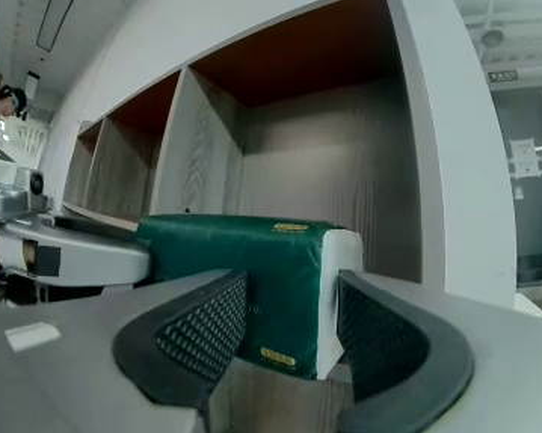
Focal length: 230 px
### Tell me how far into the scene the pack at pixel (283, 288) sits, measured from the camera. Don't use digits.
Twelve centimetres

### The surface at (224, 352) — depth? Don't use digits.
Eleven centimetres

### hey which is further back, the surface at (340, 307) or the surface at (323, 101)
The surface at (323, 101)

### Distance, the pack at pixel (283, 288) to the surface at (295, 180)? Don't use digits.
Twenty centimetres

